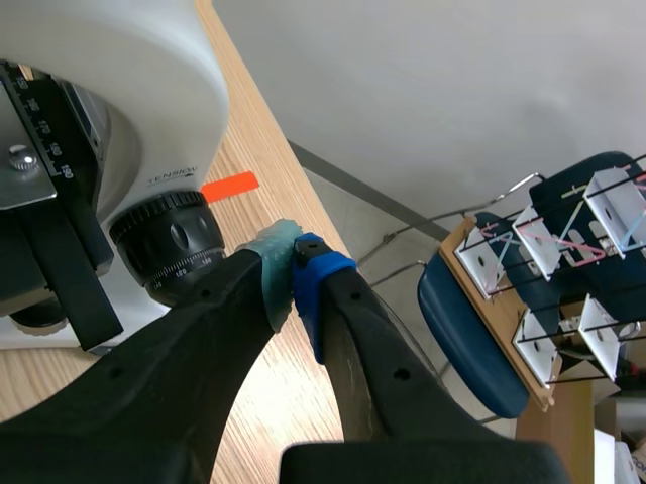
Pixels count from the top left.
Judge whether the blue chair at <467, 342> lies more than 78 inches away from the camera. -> nope
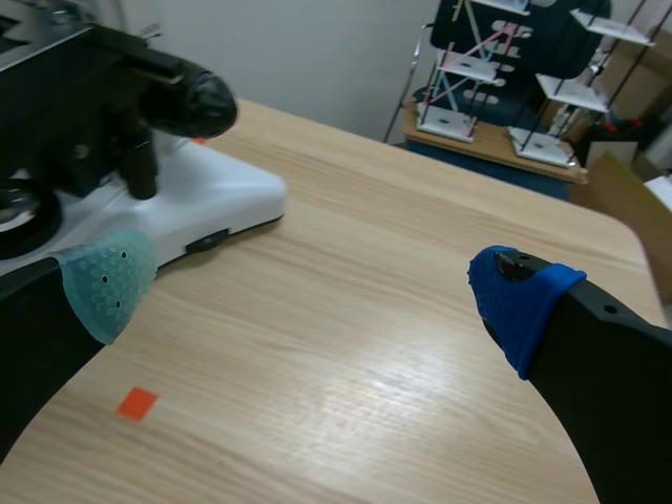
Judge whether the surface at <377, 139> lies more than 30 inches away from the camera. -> yep
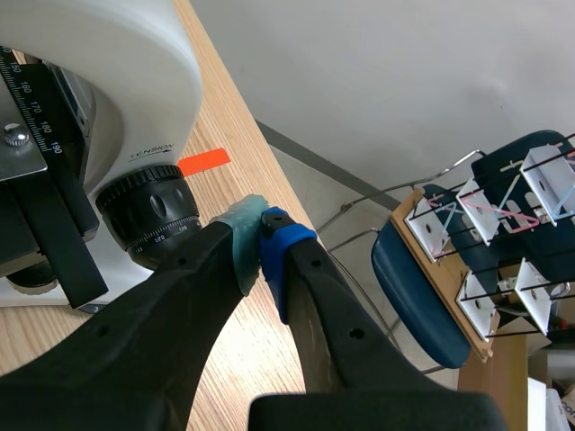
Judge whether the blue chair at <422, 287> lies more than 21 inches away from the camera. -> yep
